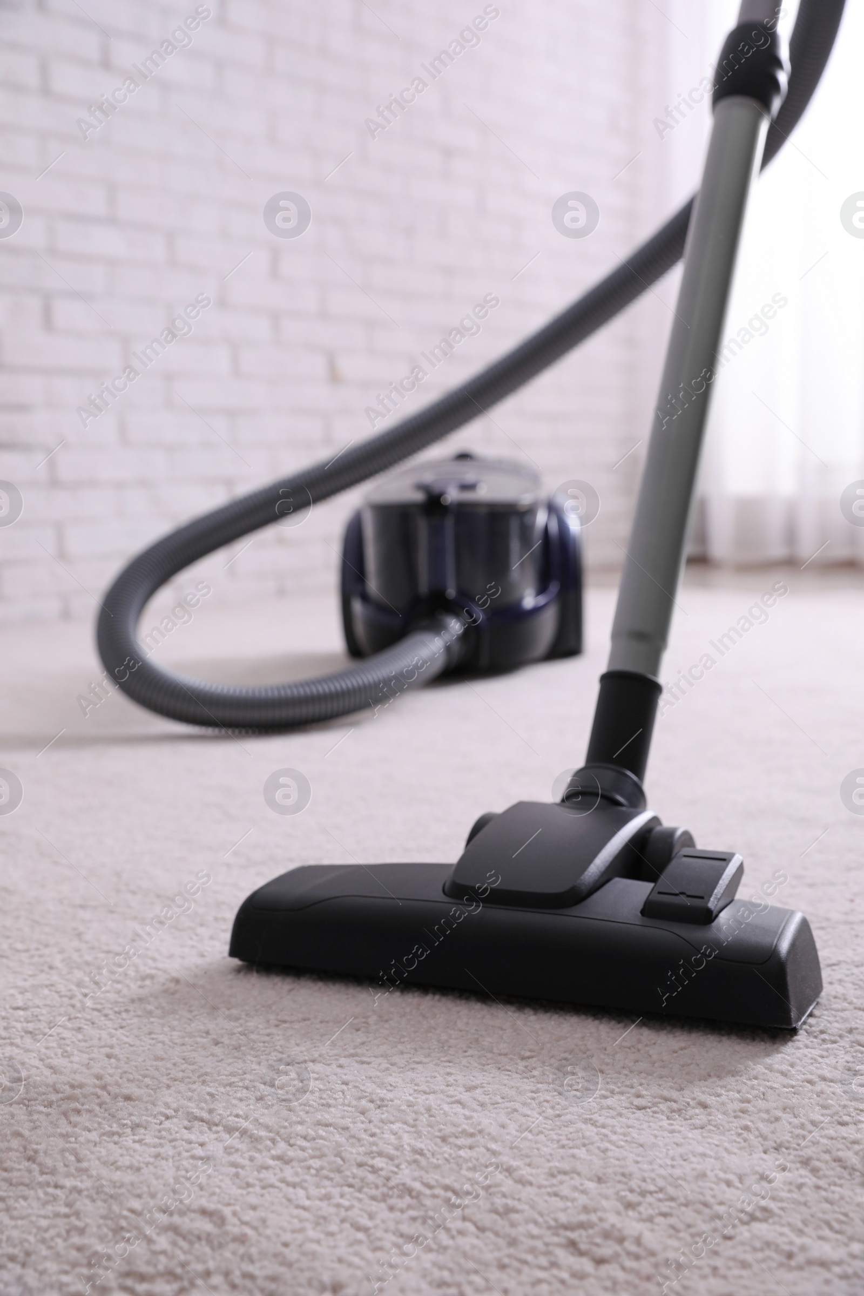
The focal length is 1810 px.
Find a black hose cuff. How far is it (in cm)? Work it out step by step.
Location: (753, 66)
Opposite edges: (748, 22), (772, 120)
Apparent span = sqrt((772 - 748)^2 + (120 - 22)^2) = 101 px
Actual span: about 5.7 cm
Depth = focal length * actual span / apparent span = 1810 * 5.7 / 101 = 102.1 cm
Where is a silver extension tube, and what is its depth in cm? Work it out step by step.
Location: (687, 389)
Opposite edges: (630, 669), (754, 5)
Apparent span = sqrt((754 - 630)^2 + (669 - 5)^2) = 675 px
Actual span: about 37.0 cm
Depth = focal length * actual span / apparent span = 1810 * 37.0 / 675 = 99.2 cm
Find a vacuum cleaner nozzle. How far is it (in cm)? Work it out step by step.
Location: (551, 918)
Opposite edges: (245, 902), (810, 933)
Apparent span = sqrt((810 - 245)^2 + (933 - 902)^2) = 566 px
Actual span: about 28.2 cm
Depth = focal length * actual span / apparent span = 1810 * 28.2 / 566 = 90.2 cm
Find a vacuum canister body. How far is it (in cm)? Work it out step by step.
Location: (464, 562)
Opposite edges: (345, 545), (580, 578)
Apparent span = sqrt((580 - 345)^2 + (578 - 545)^2) = 237 px
Actual span: about 25.6 cm
Depth = focal length * actual span / apparent span = 1810 * 25.6 / 237 = 195.5 cm
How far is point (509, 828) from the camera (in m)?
0.935
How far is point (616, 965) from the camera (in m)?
0.871
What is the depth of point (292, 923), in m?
0.952
